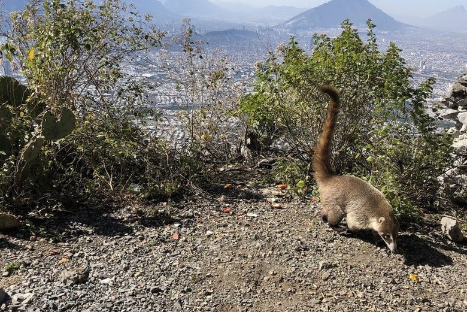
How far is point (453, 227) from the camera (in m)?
4.336
